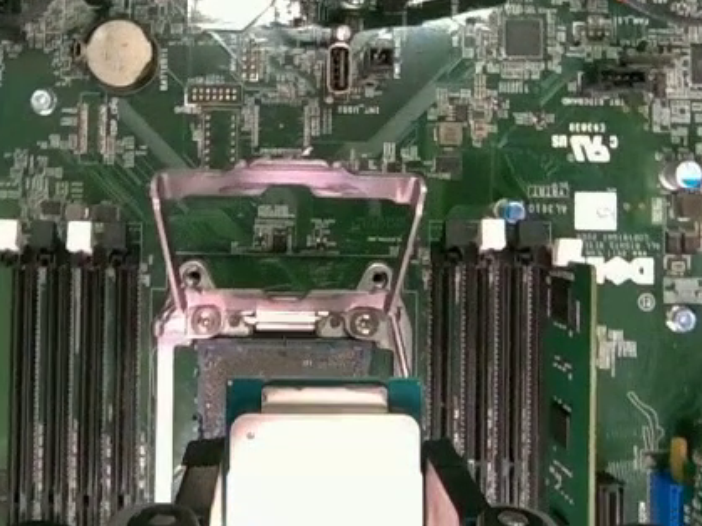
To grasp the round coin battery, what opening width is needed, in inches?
0.9
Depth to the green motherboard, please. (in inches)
8.0
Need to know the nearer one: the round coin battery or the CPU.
CPU
